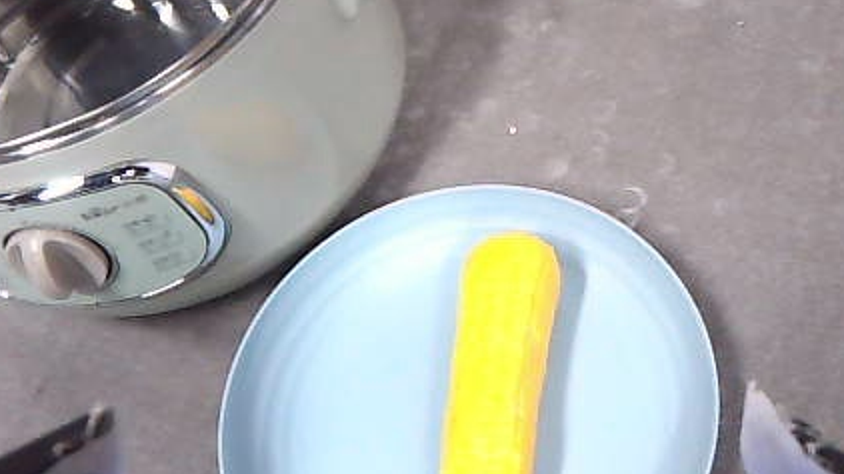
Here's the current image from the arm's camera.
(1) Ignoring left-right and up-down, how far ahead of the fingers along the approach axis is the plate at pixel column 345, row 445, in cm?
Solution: 21 centimeters
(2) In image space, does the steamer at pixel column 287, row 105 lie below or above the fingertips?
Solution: above
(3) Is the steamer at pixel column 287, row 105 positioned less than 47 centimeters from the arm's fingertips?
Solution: yes
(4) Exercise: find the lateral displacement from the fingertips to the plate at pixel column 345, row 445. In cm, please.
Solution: left: 4 centimeters
